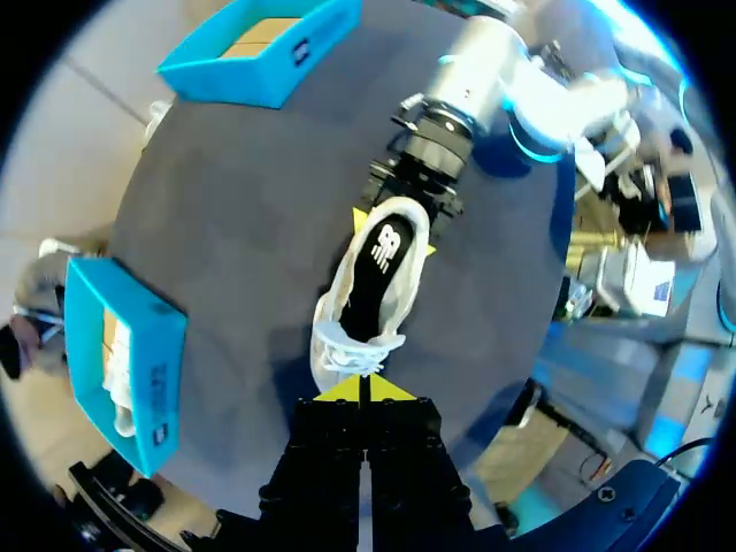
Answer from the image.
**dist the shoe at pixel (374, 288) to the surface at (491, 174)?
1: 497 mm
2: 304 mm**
2

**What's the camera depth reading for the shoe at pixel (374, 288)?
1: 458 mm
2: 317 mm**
2

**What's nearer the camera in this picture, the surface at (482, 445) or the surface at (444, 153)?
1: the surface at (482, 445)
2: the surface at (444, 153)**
2

